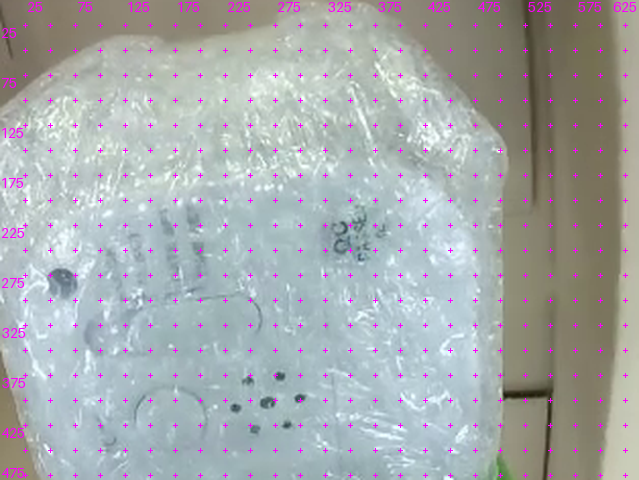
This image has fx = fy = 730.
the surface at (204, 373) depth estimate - 4.1 inches.
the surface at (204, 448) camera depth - 4.2 inches.
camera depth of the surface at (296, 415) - 4.2 inches.
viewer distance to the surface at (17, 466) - 12.7 inches.
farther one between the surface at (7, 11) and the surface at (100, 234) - The surface at (7, 11).
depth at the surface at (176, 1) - 10.7 inches.
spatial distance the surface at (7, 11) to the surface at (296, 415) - 9.7 inches.
